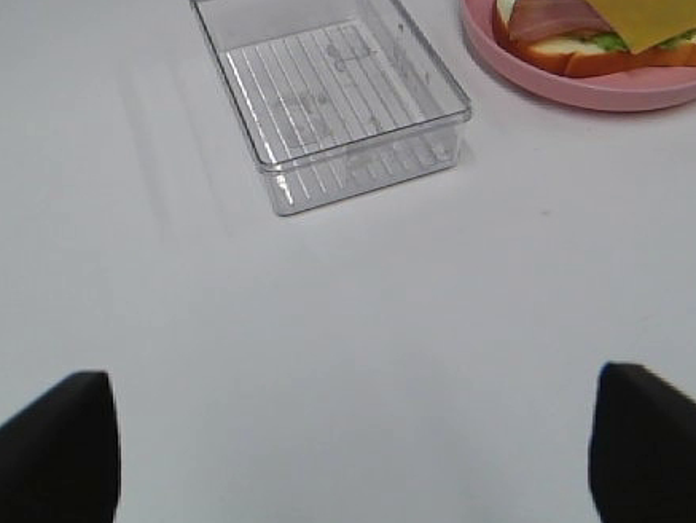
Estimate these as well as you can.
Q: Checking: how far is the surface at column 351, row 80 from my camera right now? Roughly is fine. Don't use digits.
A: twenty-two inches
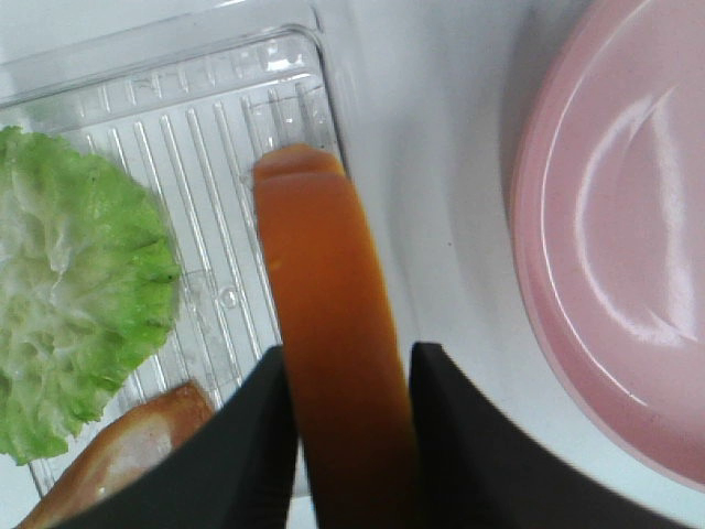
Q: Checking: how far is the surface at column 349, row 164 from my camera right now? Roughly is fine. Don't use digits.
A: eight inches
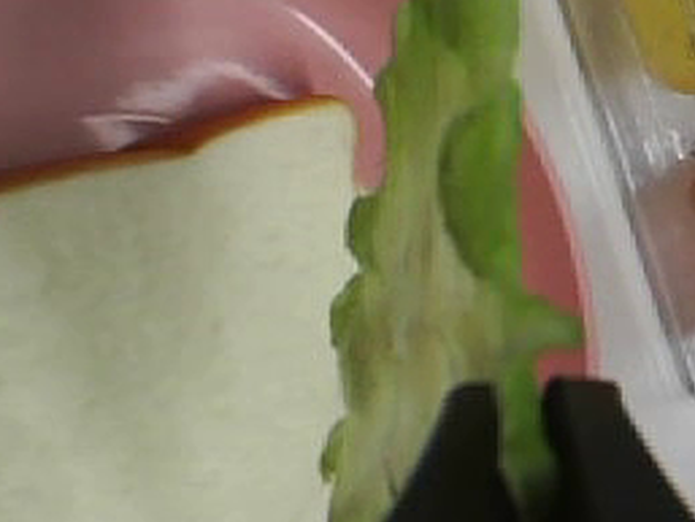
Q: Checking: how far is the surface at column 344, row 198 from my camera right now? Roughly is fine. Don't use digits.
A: eleven inches
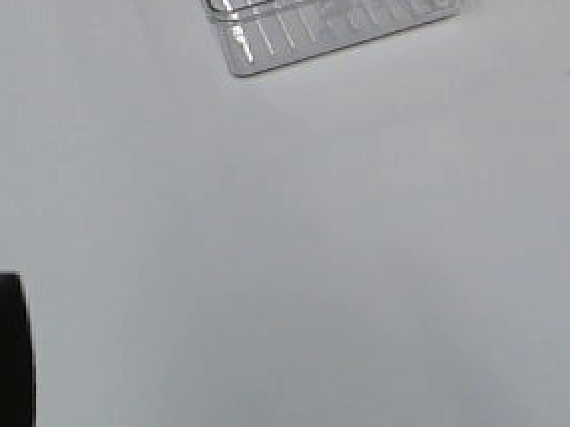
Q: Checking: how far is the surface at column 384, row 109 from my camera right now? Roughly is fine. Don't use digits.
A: eighteen inches
